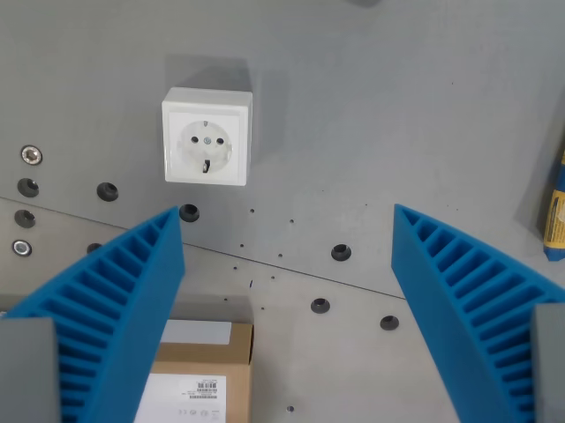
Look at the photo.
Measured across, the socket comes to 63 mm.
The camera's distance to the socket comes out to 385 mm.
